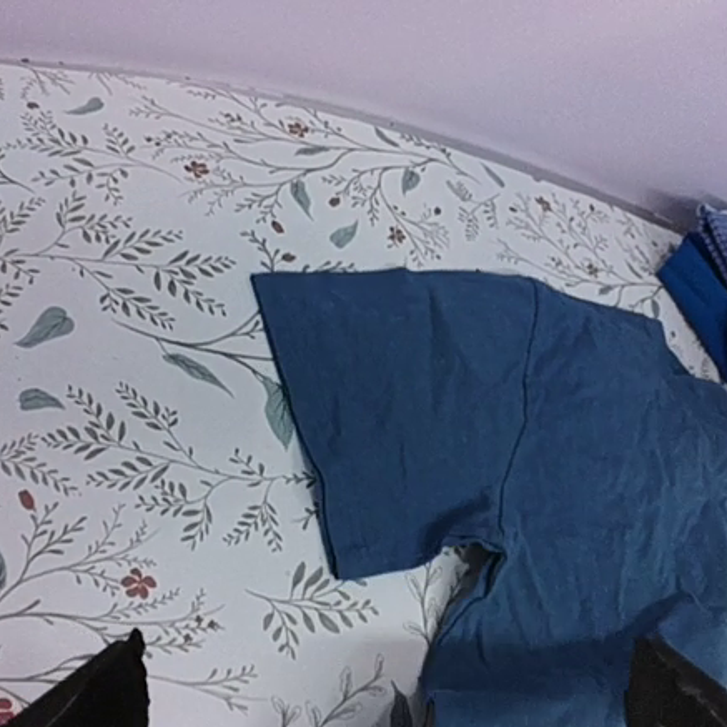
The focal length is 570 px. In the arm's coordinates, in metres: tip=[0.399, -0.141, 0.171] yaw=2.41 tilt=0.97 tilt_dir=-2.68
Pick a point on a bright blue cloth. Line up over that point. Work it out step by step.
Bright blue cloth: pixel (513, 416)
Spot straight below the gripper: (210, 645)
Gap right in the image ≈ 0.178 m
Gap up in the image ≈ 0.142 m
Image right, in the arm's axes = (cos(yaw), sin(yaw)) = (cos(2.41), sin(2.41)) = (-0.744, 0.668)
Image up, in the arm's axes = (-sin(yaw), cos(yaw)) = (-0.668, -0.744)
Move = gap right × image right + gap up × image up = 0.178 × (-0.744, 0.668) + 0.142 × (-0.668, -0.744) = (-0.227, 0.013) m
New position = tip + move = (0.399, -0.141) + (-0.227, 0.013) = (0.172, -0.128) m
Distance to move = √((-0.227)² + 0.013²) = 0.227 m
Lined up before moving (within 0.02 m)? 0.227 ≥ 0.02, so no
